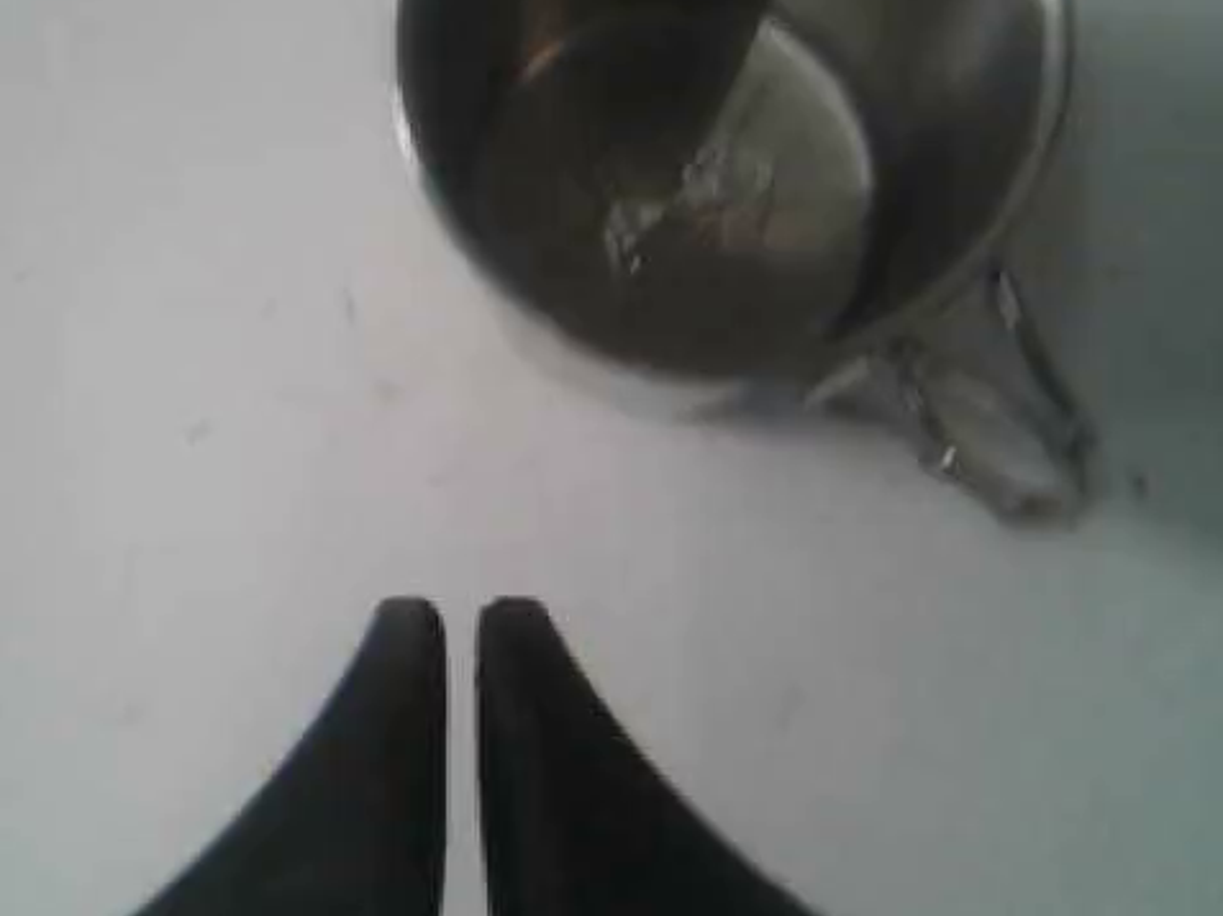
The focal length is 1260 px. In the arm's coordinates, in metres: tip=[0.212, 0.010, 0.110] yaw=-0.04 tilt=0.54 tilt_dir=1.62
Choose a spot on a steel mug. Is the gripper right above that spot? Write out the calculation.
Steel mug: at (729, 103)
Going straight down, the gripper lands at: (483, 641)
Error right in the image ≈ 0.047 m
Error up in the image ≈ 0.099 m
Image right, in the arm's axes = (cos(yaw), sin(yaw)) = (cos(-0.04), sin(-0.04)) = (0.999, -0.040)
Image up, in the arm's axes = (-sin(yaw), cos(yaw)) = (0.040, 0.999)
Move = error right × image right + error up × image up = 0.047 × (0.999, -0.040) + 0.099 × (0.040, 0.999) = (0.051, 0.097) m
Target = tip + move = (0.212, 0.010) + (0.051, 0.097) = (0.263, 0.107) m
Distance to move = √(0.051² + 0.097²) = 0.110 m
Lined up (within 0.02 m)? 0.110 ≥ 0.02, so no
